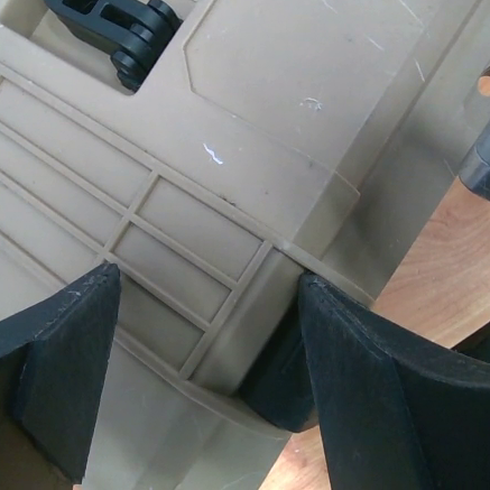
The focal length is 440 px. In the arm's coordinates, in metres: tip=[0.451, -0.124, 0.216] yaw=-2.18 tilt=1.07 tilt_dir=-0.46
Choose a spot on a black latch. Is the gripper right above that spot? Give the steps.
Black latch: at (129, 29)
Spot straight below the gripper: (207, 279)
Gap right in the picture ≈ -0.034 m
Gap up in the picture ≈ 0.098 m
Picture right, in the arm's axes = (cos(yaw), sin(yaw)) = (cos(-2.18), sin(-2.18)) = (-0.572, -0.820)
Picture up, in the arm's axes = (-sin(yaw), cos(yaw)) = (0.820, -0.572)
Move = gap right · picture right + gap up · picture up = -0.034 · (-0.572, -0.820) + 0.098 · (0.820, -0.572) = (0.100, -0.028) m
Target = tip + move = (0.451, -0.124) + (0.100, -0.028) = (0.551, -0.152) m
Distance to move = √(0.100² + (-0.028)²) = 0.104 m
Lined up (within 0.02 m)? 0.104 ≥ 0.02, so no
